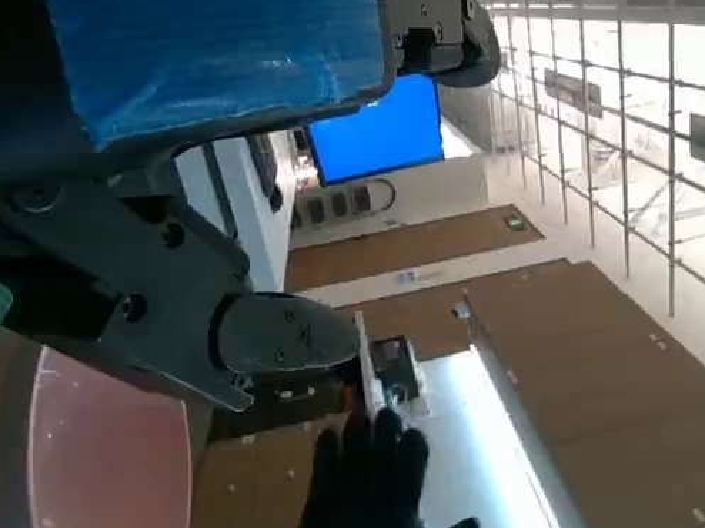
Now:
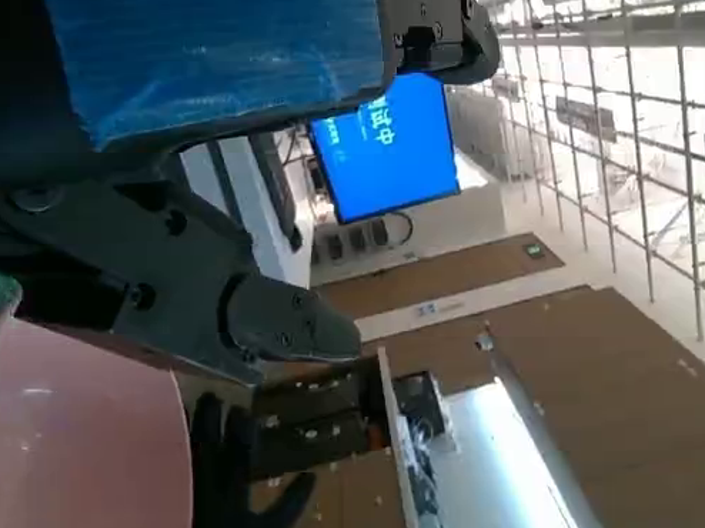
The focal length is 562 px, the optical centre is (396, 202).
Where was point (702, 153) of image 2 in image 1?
[686, 132]
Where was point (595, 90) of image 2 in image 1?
[584, 64]
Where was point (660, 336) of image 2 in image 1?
[633, 310]
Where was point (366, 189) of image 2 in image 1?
[350, 152]
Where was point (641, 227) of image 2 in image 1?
[621, 204]
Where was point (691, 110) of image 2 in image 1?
[678, 89]
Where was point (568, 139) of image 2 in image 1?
[555, 112]
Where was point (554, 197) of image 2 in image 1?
[537, 170]
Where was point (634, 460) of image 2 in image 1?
[601, 428]
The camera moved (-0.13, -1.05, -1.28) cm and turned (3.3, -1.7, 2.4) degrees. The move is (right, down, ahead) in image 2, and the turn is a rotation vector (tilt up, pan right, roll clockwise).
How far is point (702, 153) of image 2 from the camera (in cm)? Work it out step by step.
Same point in image 1: (686, 132)
Lens distortion: small
Without the rotation = (686, 132) rotated by (-3.3, 1.7, -2.4) degrees = (703, 151)
Disparity in y = 151 - 153 = -2 px, too small to triangulate
Depth ≈ 334.1 cm
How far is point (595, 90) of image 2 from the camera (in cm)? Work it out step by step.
Same point in image 1: (584, 64)
Lens distortion: small
Without the rotation = (584, 64) rotated by (-3.3, 1.7, -2.4) degrees = (595, 89)
Disparity in y = 89 - 90 = -1 px, too small to triangulate
Depth ≈ 423.5 cm
